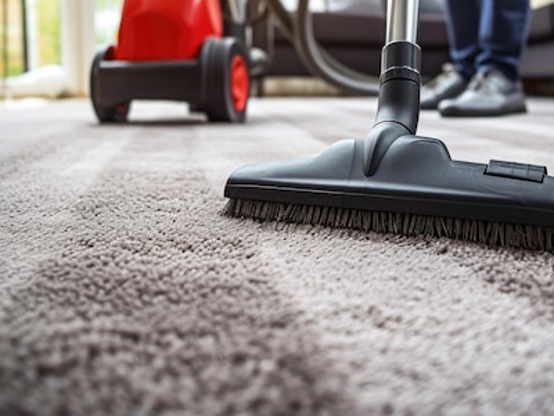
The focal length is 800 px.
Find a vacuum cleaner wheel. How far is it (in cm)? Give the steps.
Location: (225, 79)
Edges: (222, 39), (229, 122)
Apparent span = √((229 - 222)² + (122 - 39)²) = 83 px
Real span ≈ 18.2 cm
Distance from the camera = focal length · real span / apparent span = 800 · 18.2 / 83 = 175.4 cm
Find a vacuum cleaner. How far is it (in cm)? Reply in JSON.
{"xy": [179, 32], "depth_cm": 171.9}
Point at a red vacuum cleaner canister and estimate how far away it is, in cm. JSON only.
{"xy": [169, 9], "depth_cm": 171.9}
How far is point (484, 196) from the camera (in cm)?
80.2
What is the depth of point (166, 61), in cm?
170.2
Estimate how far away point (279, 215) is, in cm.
87.8
